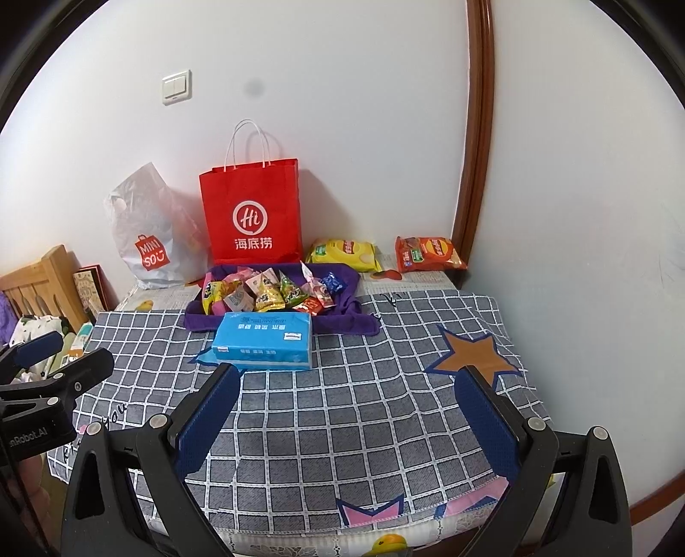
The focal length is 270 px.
the blue tissue pack est. width: 92 mm
camera proximity the yellow chip bag at (355, 254) vs the red paper bag at (251, 204): the red paper bag
the orange chip bag at (417, 254) camera depth: 686 mm
the blue tissue pack distance from lens: 380 mm
